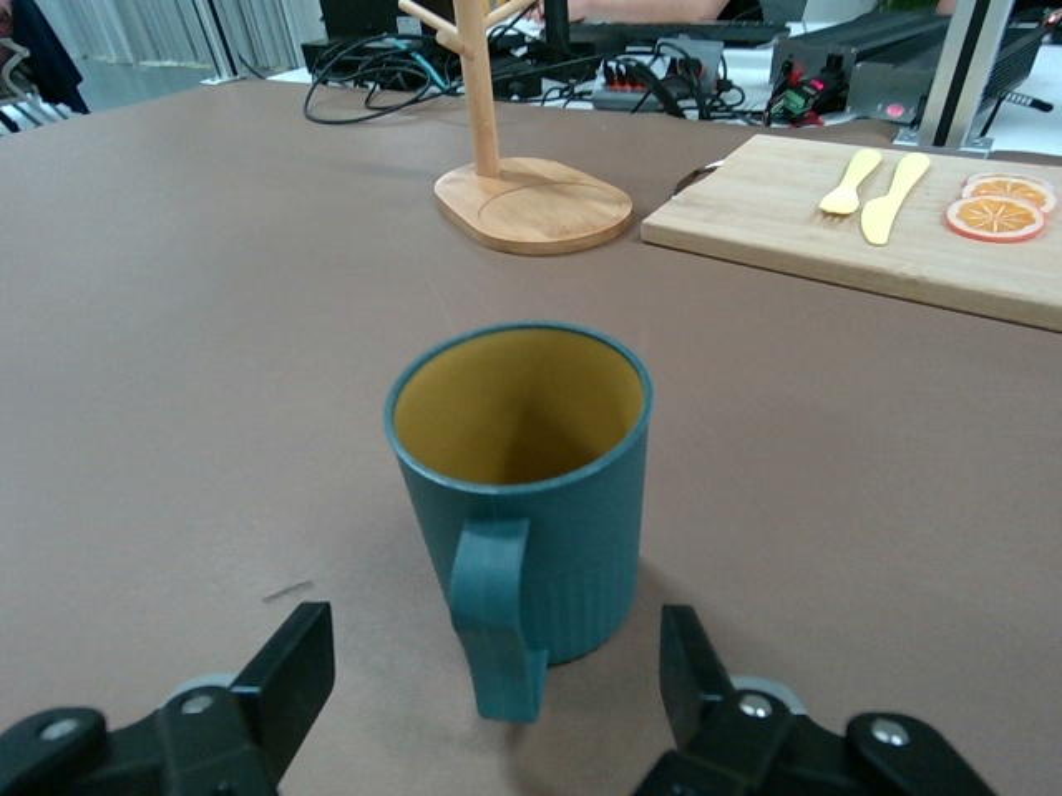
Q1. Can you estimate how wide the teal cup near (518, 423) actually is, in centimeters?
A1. 7.1

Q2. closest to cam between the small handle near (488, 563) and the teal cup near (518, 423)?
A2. small handle

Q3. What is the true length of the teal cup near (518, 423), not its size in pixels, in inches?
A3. 4.7

